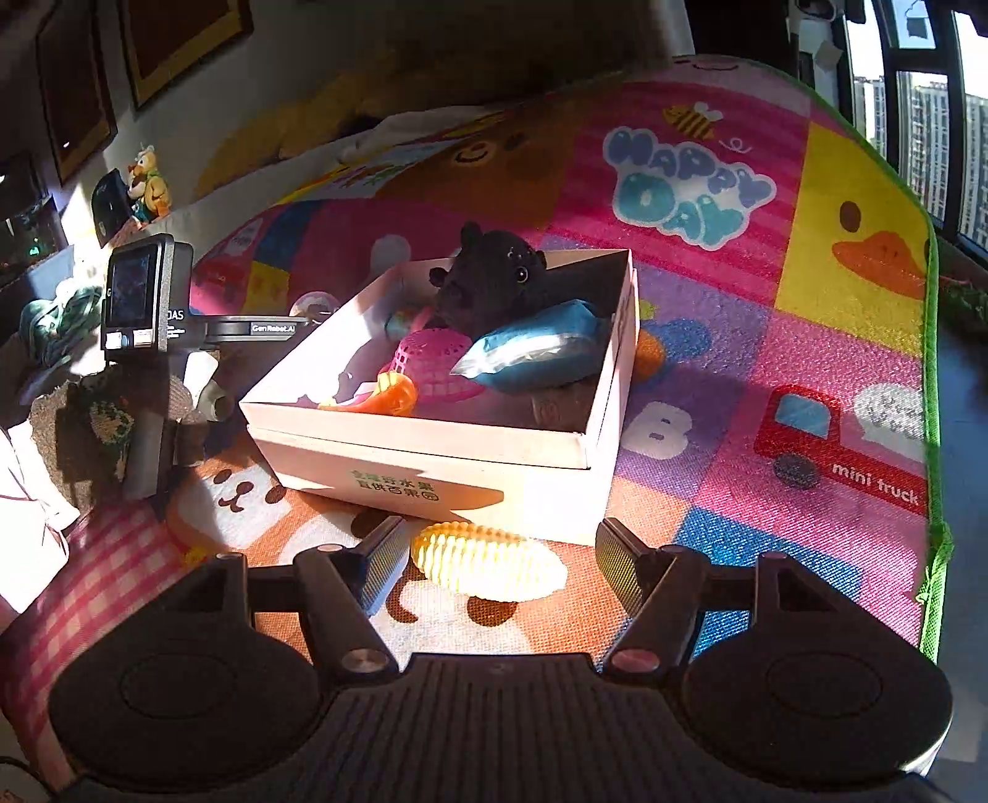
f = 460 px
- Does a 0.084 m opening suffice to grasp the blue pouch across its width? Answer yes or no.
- Yes
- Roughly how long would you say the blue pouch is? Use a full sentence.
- Physically, the blue pouch is about 0.075 m in length.
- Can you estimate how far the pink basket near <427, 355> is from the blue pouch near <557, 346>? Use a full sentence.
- From the blue pouch near <557, 346> to the pink basket near <427, 355> it is 0.106 m.
